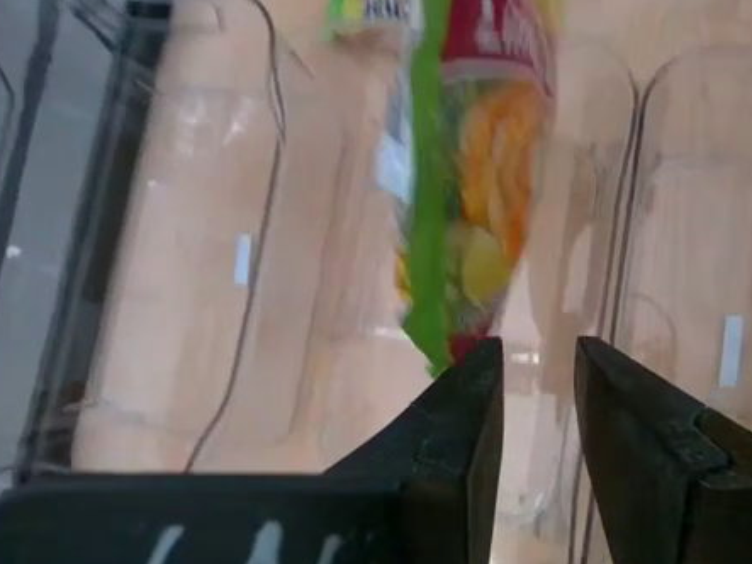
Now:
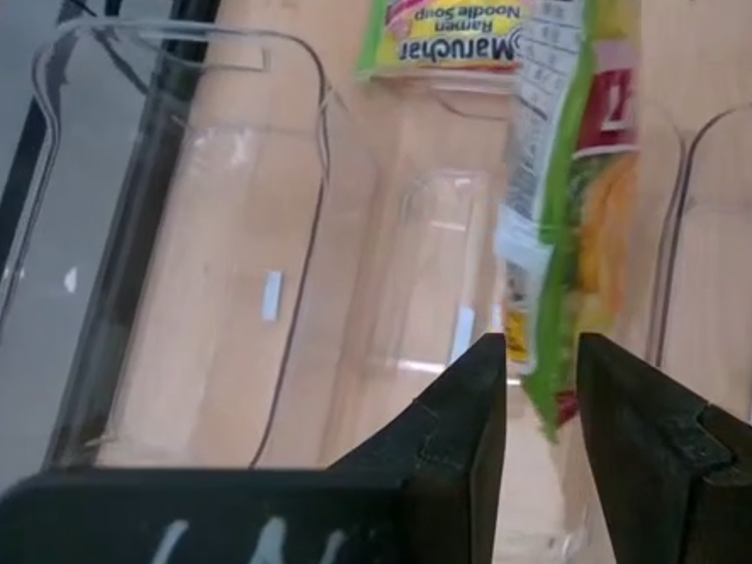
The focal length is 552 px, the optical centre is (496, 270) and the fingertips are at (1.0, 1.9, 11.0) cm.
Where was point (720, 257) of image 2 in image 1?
[687, 213]
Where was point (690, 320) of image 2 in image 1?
[656, 278]
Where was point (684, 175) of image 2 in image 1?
[638, 125]
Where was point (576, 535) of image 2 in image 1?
[545, 495]
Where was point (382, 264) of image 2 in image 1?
[350, 226]
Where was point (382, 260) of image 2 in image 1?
[350, 223]
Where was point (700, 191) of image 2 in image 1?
[666, 145]
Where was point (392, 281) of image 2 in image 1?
[361, 244]
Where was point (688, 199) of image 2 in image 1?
[648, 152]
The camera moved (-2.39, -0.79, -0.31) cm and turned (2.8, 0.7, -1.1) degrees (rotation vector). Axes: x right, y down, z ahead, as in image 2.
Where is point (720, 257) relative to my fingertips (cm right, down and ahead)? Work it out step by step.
Match in image 1: (687, 213)
Lens distortion: small
With the camera's turn undone = (687, 213) rotated by (-2.8, -0.7, 1.1) degrees = (680, 244)
Shift in x = 680 - 720 = -40 px
Pixels from centre = 680 - 496 = 184 px
Depth = (focal length * move right - pixels from centre * move ahead) / shift = (552 * (-2.39) - 184 * (-0.31)) / (-40) = (-1319.28 - (-57.04)) / (-40) = -1262.24 / (-40) = 31.6 cm
Right of the camera = (x - centre x) * depth / focal length = (720 - 496) * 31.6 / 552 = 12.8 cm
Down from the camera = (y - centre y) * depth / focal length = (257 - 270) * 31.6 / 552 = -0.7 cm
Offset = (right, down, depth) - fingertips = (12.8, -0.7, 31.6) - (1.0, 1.9, 11.0) = (11.8, -2.6, 20.6) cm
Would closing now pinch that exact spot? no
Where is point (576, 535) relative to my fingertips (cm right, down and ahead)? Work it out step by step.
Match in image 1: (545, 495)
Lens distortion: small
With the camera's turn undone = (545, 495) rotated by (-2.8, -0.7, 1.1) degrees = (535, 528)
Shift in x = 535 - 576 = -41 px
Pixels from centre = 535 - 496 = 39 px
Depth = (focal length * move right - pixels from centre * move ahead) / shift = (552 * (-2.39) - 39 * (-0.31)) / (-41) = (-1319.28 - (-12.09)) / (-41) = -1307.19 / (-41) = 31.9 cm
Right of the camera: about 4.7 cm
Down from the camera: about 15.5 cm
Offset = (right, down, depth) - fingertips = (4.7, 15.5, 31.9) - (1.0, 1.9, 11.0) = (3.7, 13.6, 20.9) cm
Would closing now pinch that exact spot? no
